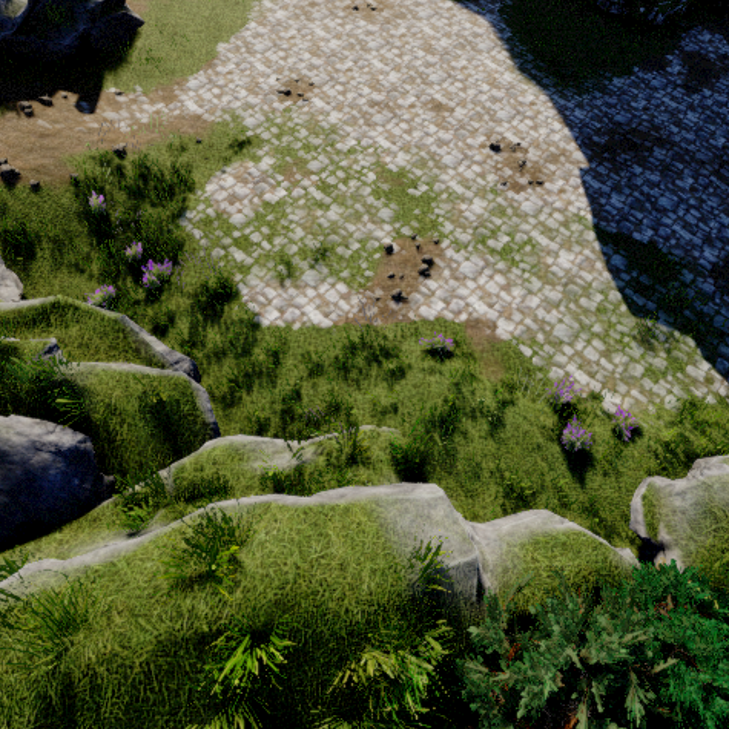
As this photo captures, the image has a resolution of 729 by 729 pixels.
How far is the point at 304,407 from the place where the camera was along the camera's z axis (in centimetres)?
1069

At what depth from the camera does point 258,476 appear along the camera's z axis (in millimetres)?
8874

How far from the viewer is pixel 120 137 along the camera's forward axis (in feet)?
46.4

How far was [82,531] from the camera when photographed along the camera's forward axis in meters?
8.27

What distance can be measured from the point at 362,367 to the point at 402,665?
601 centimetres

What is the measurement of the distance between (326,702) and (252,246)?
986cm

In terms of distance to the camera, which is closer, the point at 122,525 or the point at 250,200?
the point at 122,525

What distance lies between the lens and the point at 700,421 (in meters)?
9.79

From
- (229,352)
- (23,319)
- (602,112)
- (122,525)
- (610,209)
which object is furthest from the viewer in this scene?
(602,112)

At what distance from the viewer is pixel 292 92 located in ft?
50.1

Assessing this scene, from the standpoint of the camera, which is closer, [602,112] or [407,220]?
[407,220]

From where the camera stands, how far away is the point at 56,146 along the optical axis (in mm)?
13213

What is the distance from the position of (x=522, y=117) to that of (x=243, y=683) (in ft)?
50.7

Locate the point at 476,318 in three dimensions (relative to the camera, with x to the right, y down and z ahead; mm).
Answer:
(2687, -1116, 11385)

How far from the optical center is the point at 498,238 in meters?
12.4

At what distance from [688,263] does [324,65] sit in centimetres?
1293

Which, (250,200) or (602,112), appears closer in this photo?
(250,200)

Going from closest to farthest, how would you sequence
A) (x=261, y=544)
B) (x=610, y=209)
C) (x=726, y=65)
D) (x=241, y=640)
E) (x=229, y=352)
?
(x=241, y=640) < (x=261, y=544) < (x=229, y=352) < (x=610, y=209) < (x=726, y=65)

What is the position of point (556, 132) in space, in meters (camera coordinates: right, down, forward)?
(5.94, -7.16, 14.03)

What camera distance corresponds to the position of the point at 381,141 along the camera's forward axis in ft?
46.4

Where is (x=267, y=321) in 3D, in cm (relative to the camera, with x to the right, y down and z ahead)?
(-220, -105, 1169)

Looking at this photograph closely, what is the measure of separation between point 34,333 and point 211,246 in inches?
176

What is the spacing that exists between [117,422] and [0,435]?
5.60ft
